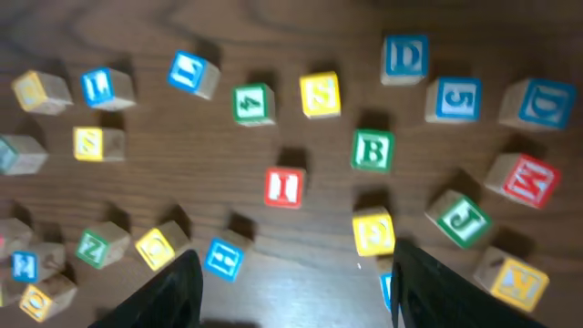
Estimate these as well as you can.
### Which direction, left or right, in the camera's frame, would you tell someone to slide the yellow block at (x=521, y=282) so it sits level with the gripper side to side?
left

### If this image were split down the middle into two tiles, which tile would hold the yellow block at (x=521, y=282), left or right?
right

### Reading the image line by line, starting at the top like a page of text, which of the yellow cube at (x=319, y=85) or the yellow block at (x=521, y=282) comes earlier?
the yellow cube

